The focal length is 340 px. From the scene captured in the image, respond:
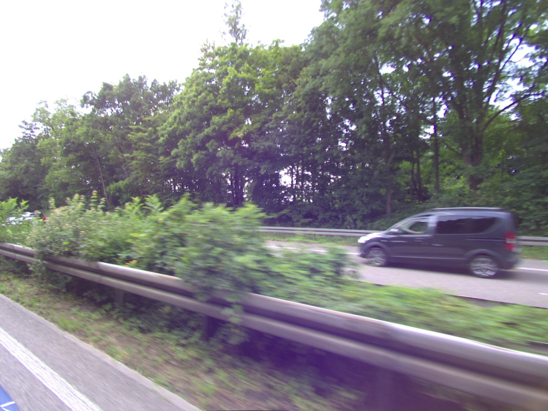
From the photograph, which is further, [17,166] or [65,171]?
[17,166]

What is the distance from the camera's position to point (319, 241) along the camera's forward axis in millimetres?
3924

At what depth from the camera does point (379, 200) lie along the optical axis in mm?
21029

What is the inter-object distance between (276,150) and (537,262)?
15402mm

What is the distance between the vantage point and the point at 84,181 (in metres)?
44.4

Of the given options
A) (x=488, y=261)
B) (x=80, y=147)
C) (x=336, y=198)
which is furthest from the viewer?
(x=80, y=147)

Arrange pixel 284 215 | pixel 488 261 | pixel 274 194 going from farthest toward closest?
pixel 284 215
pixel 274 194
pixel 488 261

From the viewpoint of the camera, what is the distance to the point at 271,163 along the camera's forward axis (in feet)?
73.0

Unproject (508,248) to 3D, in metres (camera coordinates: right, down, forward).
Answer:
(5.81, 1.04, 8.93)

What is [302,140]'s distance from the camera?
22579 mm

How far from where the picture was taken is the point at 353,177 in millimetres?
20107

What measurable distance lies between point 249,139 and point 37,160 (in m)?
50.3

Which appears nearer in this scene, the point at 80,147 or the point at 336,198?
the point at 336,198

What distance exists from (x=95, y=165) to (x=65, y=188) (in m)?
7.96

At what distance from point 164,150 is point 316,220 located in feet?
49.3

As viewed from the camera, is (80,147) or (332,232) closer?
(332,232)

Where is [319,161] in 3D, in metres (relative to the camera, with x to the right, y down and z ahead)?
(2.62, -2.47, 20.06)

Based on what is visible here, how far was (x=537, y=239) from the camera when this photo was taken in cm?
862

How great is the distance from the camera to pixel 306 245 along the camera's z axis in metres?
3.90

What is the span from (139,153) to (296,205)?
15.3m

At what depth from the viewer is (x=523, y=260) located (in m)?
8.80

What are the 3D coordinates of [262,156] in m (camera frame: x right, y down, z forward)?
(-0.83, -3.39, 24.52)

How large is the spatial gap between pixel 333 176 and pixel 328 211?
11.0 feet
